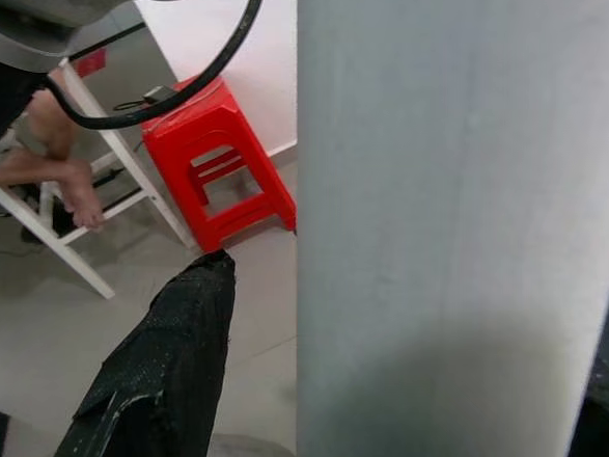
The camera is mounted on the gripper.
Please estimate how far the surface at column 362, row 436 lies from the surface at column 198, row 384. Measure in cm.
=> 2.9 cm
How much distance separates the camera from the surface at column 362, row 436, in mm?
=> 64 mm
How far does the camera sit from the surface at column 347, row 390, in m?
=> 0.064 m
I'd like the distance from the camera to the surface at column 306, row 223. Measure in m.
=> 0.063 m
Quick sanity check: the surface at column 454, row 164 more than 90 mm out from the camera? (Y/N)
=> N
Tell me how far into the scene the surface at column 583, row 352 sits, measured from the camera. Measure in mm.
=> 60 mm
